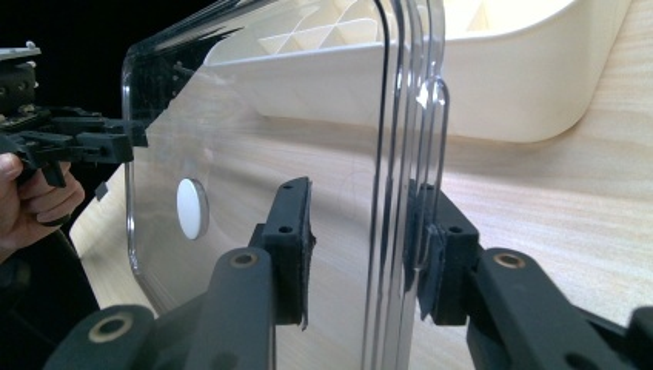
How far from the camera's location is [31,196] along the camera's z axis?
30.2 centimetres

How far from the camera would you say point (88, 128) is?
30.4cm

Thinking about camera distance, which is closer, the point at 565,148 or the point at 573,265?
the point at 573,265

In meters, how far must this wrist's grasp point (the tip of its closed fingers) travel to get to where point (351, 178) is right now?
0.098

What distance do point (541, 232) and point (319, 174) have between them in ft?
0.427

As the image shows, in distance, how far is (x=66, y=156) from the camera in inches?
10.50

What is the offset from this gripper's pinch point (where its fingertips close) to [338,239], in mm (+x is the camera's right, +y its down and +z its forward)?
(-2, 26, 88)

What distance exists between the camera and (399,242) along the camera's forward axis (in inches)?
3.31

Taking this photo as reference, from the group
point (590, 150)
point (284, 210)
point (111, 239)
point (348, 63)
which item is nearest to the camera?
point (284, 210)

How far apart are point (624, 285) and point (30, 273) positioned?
0.543m

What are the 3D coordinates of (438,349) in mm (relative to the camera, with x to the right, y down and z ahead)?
(49, 72, 145)

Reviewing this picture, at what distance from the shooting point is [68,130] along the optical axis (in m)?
0.304

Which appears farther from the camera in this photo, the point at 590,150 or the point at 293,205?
the point at 590,150

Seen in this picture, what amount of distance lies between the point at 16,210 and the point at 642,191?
443 mm

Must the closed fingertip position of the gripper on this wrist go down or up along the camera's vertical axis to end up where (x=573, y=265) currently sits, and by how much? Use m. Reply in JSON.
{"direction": "down", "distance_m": 0.027}

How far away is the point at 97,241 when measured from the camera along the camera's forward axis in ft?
1.371

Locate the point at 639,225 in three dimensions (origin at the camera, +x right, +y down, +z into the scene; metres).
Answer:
(0.124, 0.016, 0.131)

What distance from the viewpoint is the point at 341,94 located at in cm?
22.0

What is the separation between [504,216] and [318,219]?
0.352ft

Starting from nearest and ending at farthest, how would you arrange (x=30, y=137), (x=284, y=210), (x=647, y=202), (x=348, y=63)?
1. (x=284, y=210)
2. (x=647, y=202)
3. (x=348, y=63)
4. (x=30, y=137)

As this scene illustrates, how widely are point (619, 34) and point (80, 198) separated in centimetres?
44.5

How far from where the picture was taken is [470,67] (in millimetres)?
144

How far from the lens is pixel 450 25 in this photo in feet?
0.654

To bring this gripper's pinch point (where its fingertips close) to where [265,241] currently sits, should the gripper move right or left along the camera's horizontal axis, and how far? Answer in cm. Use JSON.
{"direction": "left", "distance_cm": 2.2}

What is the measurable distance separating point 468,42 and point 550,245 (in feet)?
0.306

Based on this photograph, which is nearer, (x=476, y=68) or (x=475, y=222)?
(x=476, y=68)

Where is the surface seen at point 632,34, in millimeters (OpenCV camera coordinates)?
(163, -80, 177)
